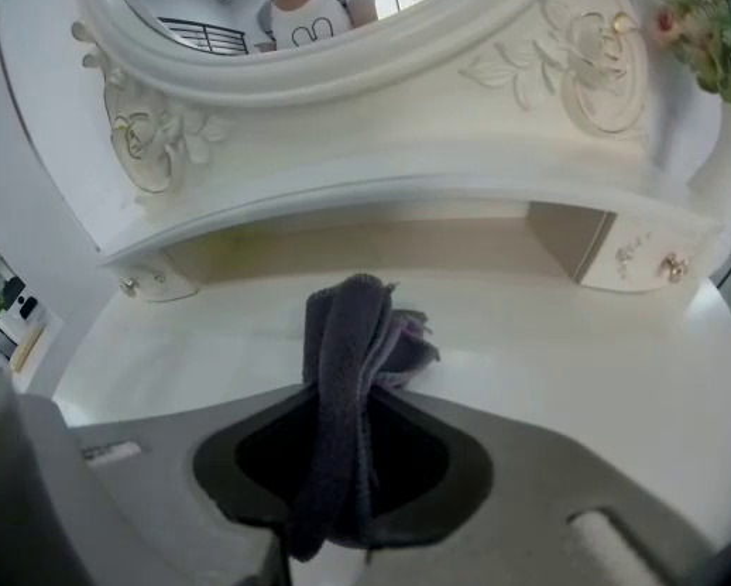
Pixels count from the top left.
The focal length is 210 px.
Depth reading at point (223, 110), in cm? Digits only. 14.3
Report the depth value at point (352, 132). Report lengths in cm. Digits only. 16.9
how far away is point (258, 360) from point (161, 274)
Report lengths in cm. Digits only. 16.4
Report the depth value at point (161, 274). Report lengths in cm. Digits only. 17.7
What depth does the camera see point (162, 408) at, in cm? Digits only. 12.3
